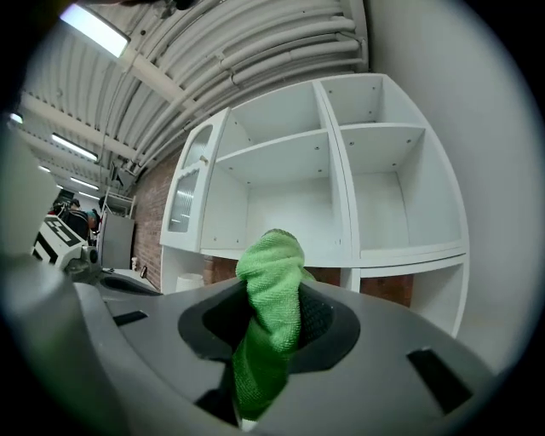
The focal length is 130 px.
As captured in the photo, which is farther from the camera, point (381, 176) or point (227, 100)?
point (227, 100)

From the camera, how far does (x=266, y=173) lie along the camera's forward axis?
19.68 inches

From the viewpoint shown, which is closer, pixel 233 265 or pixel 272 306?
pixel 272 306

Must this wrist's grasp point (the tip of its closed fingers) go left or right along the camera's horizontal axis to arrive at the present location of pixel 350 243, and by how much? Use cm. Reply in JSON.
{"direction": "right", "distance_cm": 15.3}

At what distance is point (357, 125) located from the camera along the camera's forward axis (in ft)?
0.83

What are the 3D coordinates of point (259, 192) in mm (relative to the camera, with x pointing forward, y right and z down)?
(619, -63, -119)

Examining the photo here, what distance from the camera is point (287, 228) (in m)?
0.53

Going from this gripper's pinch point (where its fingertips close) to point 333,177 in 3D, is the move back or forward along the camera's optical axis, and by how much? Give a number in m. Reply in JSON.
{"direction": "forward", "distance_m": 0.225}

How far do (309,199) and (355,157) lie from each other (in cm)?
23.4

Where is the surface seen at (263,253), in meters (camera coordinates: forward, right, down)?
(0.094, -0.006, 0.028)

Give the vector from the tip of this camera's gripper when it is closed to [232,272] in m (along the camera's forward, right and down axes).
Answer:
(0.552, -0.209, 0.259)

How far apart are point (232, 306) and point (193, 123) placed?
181.4 cm

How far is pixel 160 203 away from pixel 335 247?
1.83 m

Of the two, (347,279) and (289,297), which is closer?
(289,297)

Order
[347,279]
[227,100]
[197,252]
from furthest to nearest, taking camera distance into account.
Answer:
[227,100], [197,252], [347,279]

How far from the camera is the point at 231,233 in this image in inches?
19.97

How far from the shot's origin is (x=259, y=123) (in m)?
0.58

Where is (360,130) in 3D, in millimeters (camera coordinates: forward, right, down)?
(256, 228, -221)

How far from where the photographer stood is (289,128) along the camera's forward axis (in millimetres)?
596

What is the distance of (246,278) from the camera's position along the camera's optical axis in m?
0.09

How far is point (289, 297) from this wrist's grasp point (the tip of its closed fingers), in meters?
0.03

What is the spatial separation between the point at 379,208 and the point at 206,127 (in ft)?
2.80

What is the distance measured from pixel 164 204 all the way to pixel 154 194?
57.4 cm

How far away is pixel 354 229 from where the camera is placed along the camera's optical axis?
219 millimetres

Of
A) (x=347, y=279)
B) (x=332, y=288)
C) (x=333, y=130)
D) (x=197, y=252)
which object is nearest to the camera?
(x=332, y=288)

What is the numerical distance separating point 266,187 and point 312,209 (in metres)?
0.24

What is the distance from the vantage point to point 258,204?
60.7 centimetres
